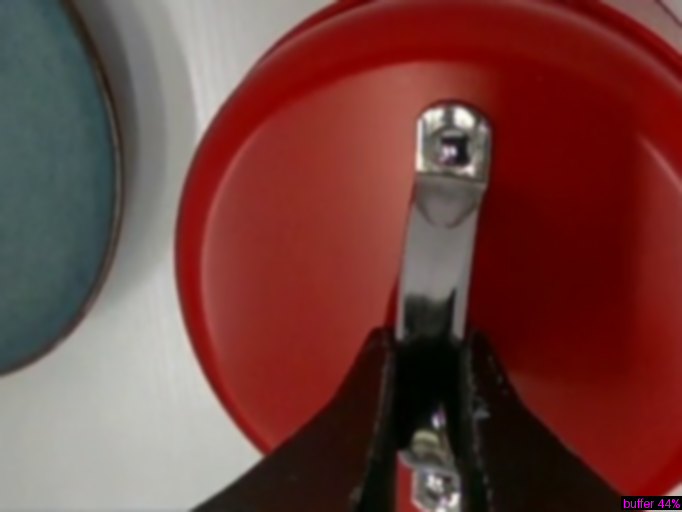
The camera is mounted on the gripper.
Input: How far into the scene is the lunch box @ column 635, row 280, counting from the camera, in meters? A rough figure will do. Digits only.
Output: 0.15
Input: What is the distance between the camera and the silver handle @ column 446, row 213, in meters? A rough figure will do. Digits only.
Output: 0.13
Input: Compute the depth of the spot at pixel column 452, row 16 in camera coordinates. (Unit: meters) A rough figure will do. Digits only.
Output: 0.14
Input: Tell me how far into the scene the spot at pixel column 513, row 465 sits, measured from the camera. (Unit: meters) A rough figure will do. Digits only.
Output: 0.09
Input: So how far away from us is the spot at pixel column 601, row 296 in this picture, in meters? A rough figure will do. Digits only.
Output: 0.15
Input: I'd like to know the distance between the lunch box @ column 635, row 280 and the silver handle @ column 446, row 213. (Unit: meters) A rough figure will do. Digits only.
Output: 0.04
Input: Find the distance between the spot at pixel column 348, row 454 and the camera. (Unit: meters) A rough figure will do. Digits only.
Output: 0.09
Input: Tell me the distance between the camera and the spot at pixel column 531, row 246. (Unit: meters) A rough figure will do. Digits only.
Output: 0.15
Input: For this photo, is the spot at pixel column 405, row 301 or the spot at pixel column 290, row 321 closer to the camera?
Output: spot at pixel column 405, row 301
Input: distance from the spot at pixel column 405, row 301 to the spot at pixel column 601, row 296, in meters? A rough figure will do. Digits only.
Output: 0.04
